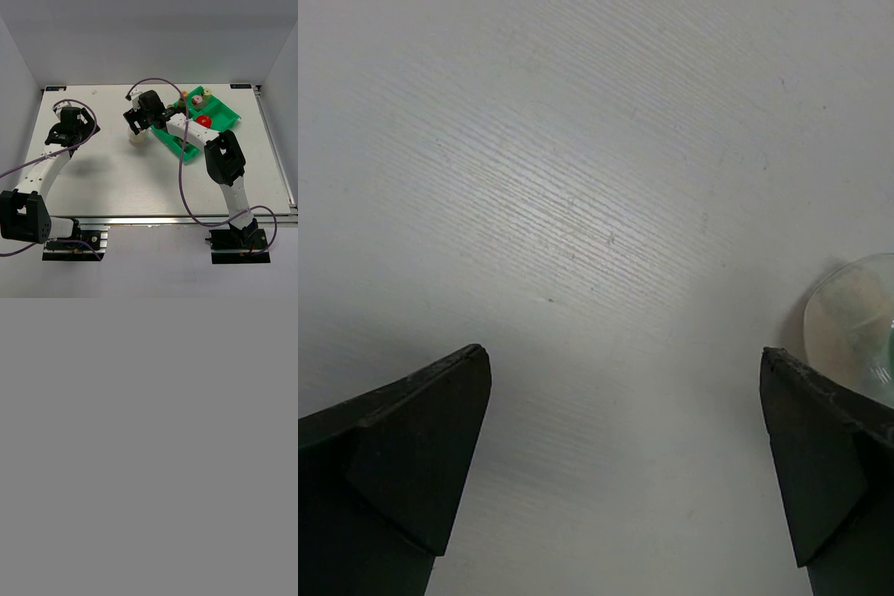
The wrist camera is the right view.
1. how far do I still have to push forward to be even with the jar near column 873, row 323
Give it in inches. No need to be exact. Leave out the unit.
3
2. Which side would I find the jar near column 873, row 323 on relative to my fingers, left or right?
right
